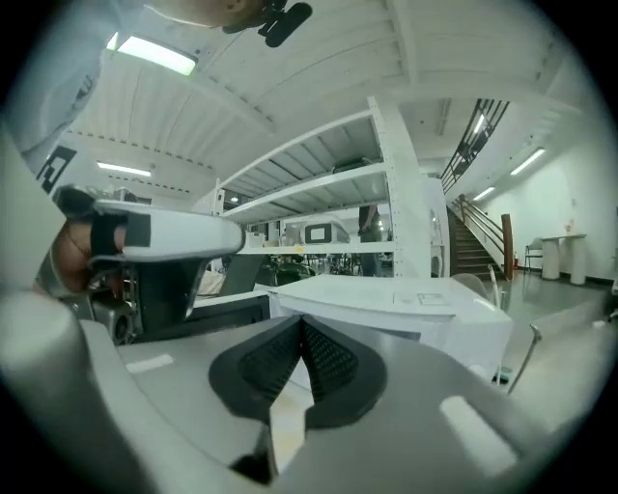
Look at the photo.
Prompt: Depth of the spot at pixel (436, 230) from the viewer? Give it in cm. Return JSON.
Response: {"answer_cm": 225.8}

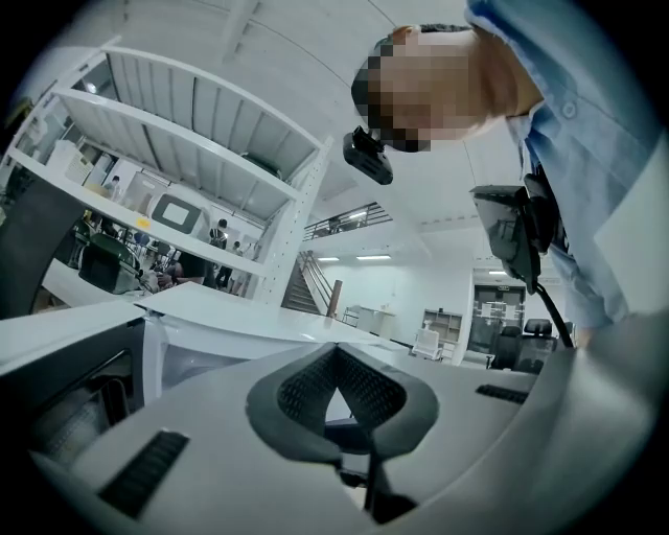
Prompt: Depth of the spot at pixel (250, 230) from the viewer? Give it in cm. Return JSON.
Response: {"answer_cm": 511.5}

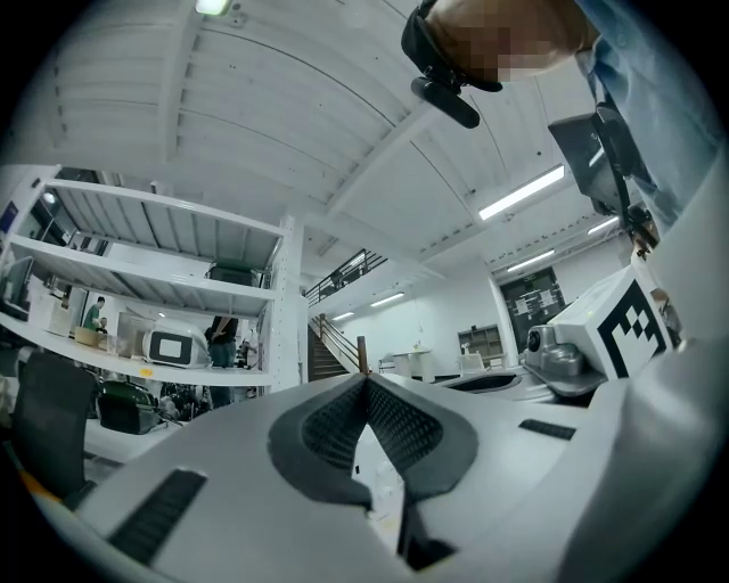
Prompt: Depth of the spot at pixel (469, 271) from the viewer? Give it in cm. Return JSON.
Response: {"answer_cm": 353.0}

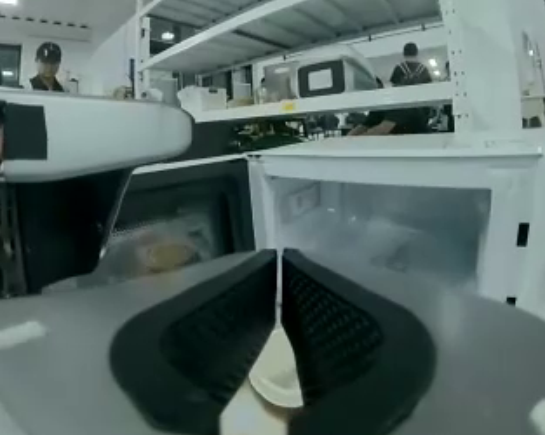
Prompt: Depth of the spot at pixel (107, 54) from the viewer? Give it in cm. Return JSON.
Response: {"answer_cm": 368.0}

